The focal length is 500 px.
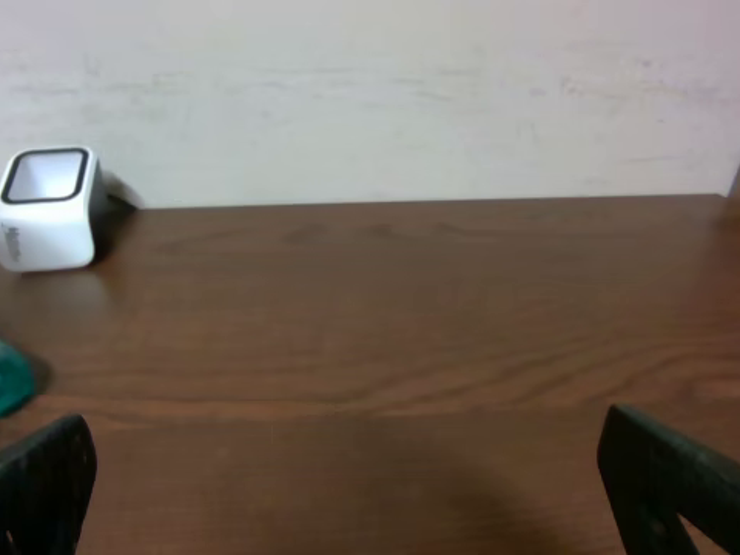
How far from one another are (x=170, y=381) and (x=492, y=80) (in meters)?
0.445

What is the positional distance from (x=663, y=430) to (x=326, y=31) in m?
0.504

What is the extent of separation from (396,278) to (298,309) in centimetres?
9.9

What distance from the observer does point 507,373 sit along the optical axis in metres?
0.355

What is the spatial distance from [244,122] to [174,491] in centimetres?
39.2

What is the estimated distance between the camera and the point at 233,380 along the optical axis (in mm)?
339

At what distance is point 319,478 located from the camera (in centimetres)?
27.6

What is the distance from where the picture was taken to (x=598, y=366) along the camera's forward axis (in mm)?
367

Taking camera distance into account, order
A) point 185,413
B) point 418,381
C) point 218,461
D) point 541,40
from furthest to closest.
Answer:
point 541,40
point 418,381
point 185,413
point 218,461

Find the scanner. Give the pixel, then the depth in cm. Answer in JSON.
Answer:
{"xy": [43, 208], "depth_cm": 42.8}

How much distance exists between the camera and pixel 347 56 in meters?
0.511

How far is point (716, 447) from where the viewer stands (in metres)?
0.308

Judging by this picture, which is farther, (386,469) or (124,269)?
(124,269)

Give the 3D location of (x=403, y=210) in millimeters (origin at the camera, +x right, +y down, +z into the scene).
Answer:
(37, -78, 586)

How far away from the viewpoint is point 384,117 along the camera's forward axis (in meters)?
0.548

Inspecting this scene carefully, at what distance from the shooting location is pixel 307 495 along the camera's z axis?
0.874ft

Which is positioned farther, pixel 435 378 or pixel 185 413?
pixel 435 378

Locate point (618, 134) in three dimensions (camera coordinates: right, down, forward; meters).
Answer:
(0.292, -0.168, 0.605)
